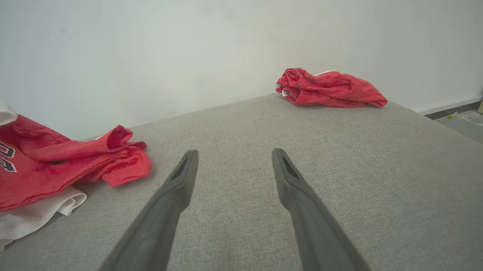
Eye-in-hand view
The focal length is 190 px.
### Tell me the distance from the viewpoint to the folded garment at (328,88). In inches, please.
Somewhere near 12.5 in.

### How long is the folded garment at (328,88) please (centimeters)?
Somewhere around 19.7 cm.

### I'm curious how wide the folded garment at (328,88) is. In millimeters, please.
I'd put it at 62 mm.

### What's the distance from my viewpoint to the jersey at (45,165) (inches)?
9.2 in, roughly.

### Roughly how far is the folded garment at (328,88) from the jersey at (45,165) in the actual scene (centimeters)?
approx 43.9 cm

